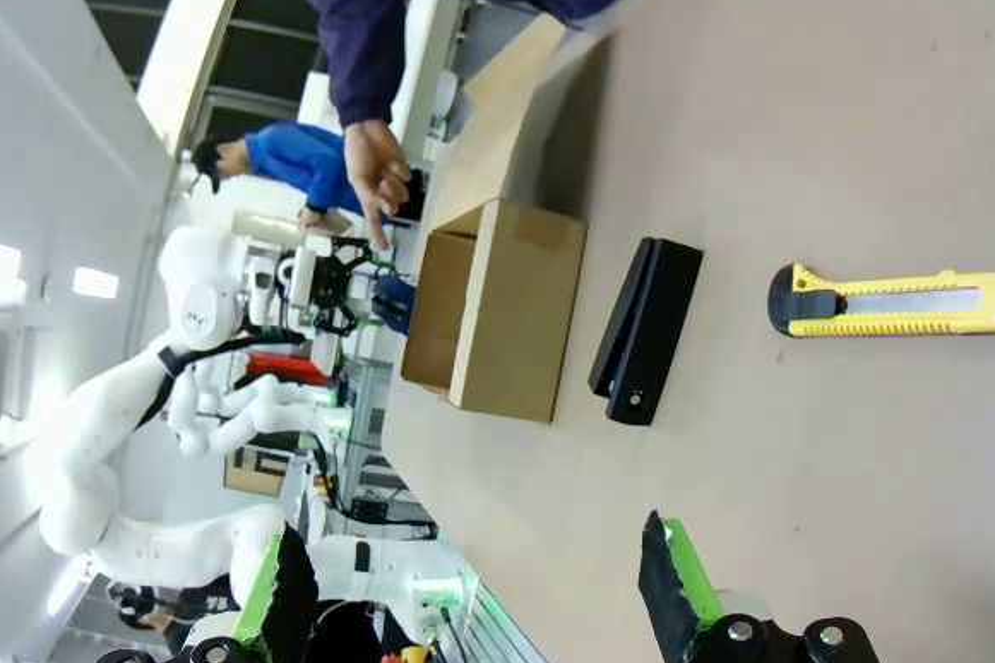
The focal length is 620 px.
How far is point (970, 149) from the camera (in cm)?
19.3
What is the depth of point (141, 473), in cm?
539.6
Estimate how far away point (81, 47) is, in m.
2.742
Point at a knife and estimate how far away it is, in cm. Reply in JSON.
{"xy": [886, 298], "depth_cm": 23.2}
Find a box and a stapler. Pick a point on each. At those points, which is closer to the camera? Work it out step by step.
Box: at (516, 312), depth ≈ 52.3 cm
Stapler: at (651, 348), depth ≈ 39.0 cm
Comparison: 39.0 < 52.3
Closer to the camera: stapler
